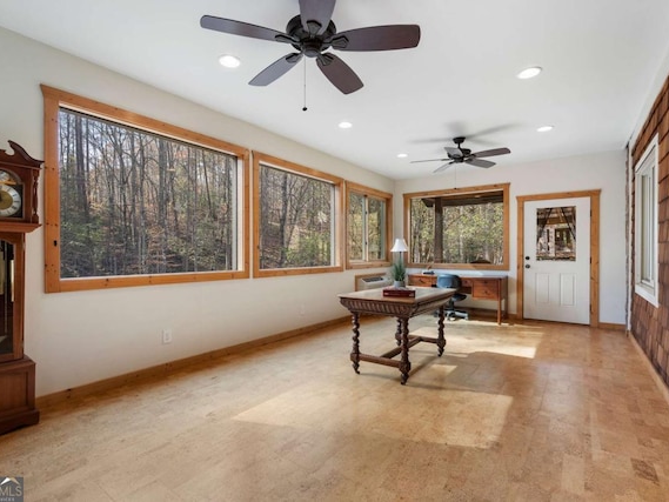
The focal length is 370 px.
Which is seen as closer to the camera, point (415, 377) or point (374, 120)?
point (415, 377)

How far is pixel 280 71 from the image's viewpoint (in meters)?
2.46

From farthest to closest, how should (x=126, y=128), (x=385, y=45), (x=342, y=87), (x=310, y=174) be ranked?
1. (x=310, y=174)
2. (x=126, y=128)
3. (x=342, y=87)
4. (x=385, y=45)

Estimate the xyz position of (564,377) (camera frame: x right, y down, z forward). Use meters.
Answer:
(2.04, 1.12, 3.30)

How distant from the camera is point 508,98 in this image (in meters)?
3.55

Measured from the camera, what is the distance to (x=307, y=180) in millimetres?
5385

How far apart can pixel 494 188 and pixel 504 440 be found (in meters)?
4.99

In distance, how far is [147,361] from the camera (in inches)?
126

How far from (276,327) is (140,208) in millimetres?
2127

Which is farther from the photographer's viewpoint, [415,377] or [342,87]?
[415,377]

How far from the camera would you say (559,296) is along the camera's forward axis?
5815 millimetres

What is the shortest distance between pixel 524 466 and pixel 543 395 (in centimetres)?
114

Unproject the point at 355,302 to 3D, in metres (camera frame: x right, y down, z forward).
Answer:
(0.19, 0.47, 3.32)

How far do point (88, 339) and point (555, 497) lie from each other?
3.17m

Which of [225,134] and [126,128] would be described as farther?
[225,134]

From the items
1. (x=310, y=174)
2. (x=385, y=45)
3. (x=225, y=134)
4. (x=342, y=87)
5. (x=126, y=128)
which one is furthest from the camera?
(x=310, y=174)

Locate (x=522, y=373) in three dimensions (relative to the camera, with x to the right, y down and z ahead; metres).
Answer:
(1.73, 1.12, 3.42)

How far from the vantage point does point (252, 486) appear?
174cm

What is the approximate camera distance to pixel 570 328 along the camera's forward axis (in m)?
5.42

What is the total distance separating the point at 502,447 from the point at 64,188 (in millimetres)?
3517

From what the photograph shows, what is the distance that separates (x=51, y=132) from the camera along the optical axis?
2.64 meters

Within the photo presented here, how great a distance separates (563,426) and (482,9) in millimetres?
2664

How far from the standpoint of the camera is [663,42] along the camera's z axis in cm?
265
